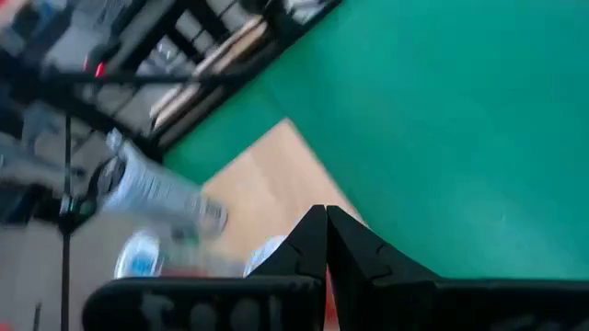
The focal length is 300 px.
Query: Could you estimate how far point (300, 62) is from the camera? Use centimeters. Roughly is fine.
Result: 56 cm.
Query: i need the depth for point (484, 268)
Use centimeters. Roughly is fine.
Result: 28 cm.
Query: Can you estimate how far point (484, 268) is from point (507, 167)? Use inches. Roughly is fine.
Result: 4 in.
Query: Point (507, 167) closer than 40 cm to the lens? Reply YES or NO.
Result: YES.
